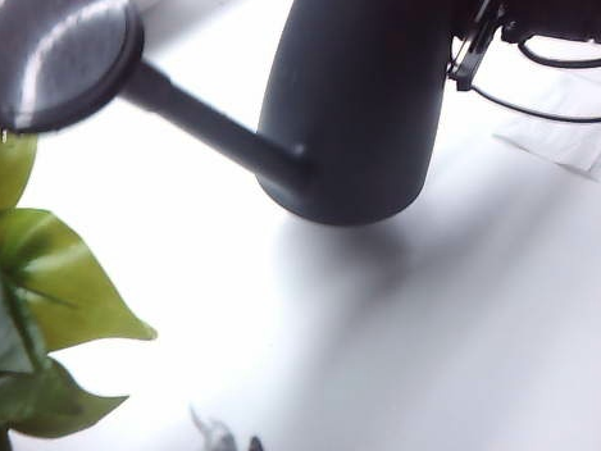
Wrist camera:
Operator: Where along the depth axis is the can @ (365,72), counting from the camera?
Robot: ~349 millimetres
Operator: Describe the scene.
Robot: A dark watering can with a long spout and a round head stands on a white surface. Green leaves show along the left edge, and a pair of dark-framed glasses appears to be at the upper right. Soft shadows fall across the white surface.
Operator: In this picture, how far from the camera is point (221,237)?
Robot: ~491 millimetres
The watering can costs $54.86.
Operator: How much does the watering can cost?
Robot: $54.86
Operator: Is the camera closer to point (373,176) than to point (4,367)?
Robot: no
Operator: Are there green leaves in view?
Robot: Yes, there are green leaves at the left edge.
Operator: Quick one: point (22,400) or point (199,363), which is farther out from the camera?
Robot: point (199,363)
